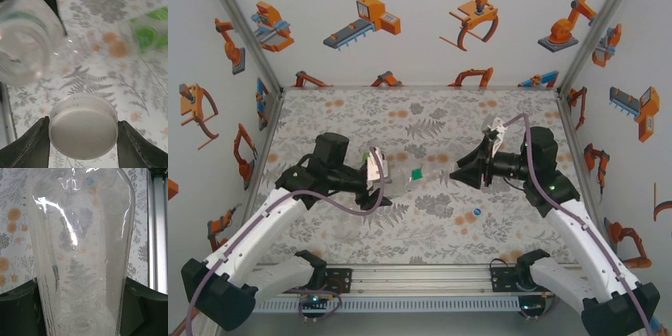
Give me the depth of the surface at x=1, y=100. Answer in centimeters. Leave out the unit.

54

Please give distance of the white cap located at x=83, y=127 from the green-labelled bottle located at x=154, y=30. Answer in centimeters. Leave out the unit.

37

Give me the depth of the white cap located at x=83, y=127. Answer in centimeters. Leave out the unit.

13

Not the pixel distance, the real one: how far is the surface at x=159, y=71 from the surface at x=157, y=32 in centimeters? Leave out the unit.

7

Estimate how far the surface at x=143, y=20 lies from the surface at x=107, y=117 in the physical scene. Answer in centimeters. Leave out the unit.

38

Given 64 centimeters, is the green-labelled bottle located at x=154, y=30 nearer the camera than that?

yes

